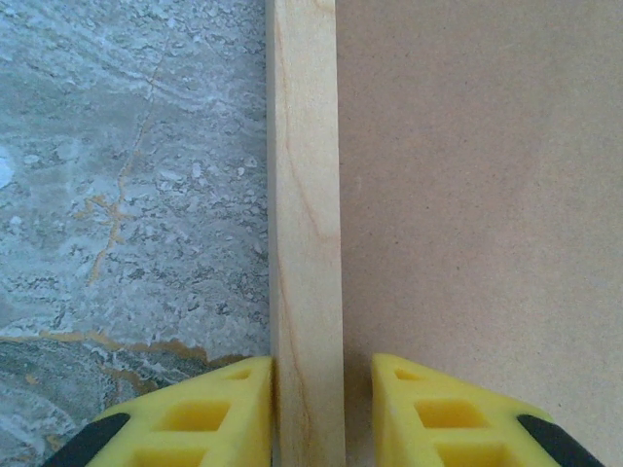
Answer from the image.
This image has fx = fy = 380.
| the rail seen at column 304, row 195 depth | 86mm |
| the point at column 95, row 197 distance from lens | 90mm |
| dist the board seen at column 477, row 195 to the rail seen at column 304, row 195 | 56mm |
